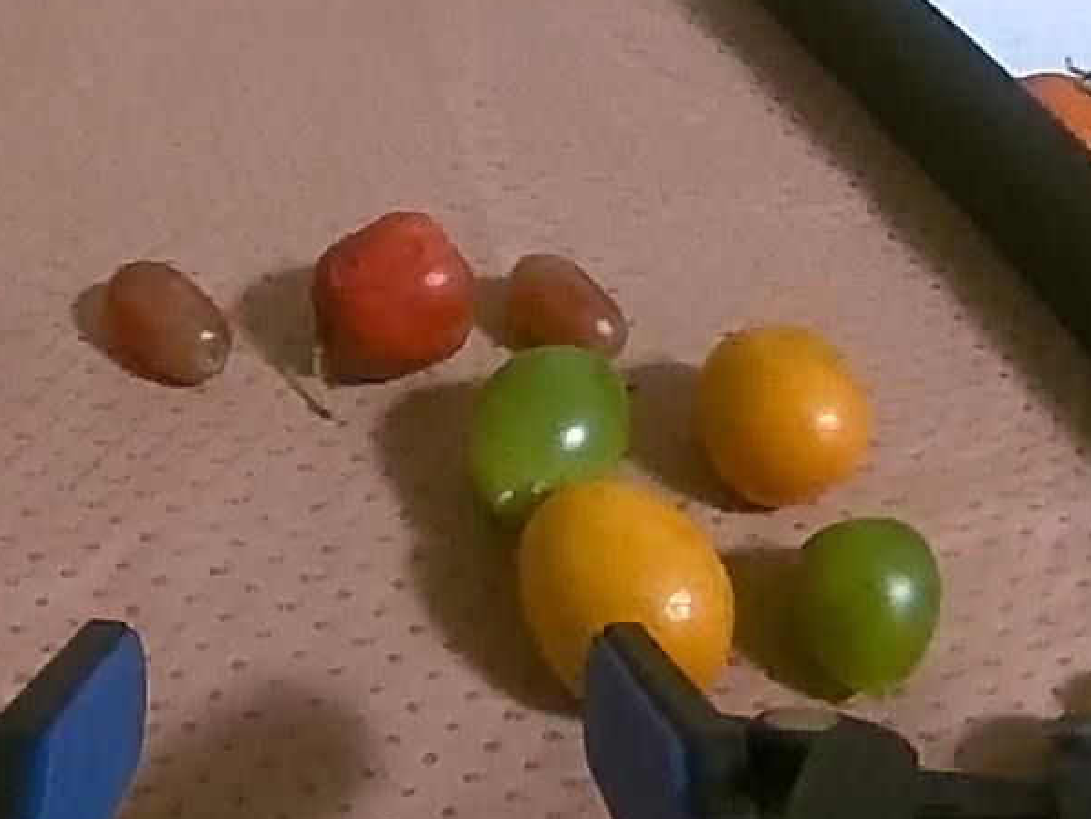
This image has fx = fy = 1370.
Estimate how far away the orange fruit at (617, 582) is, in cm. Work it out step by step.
Real size ≈ 3.3 cm
Edges: (515, 585), (731, 580)
Size in pixels = √((731 - 515)² + (585 - 580)²) = 216 px
Depth = focal length · real size / size in pixels = 1370 · 3.3 / 216 = 20.9 cm
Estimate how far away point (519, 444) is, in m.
0.225
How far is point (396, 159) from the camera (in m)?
0.318
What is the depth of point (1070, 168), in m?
0.271
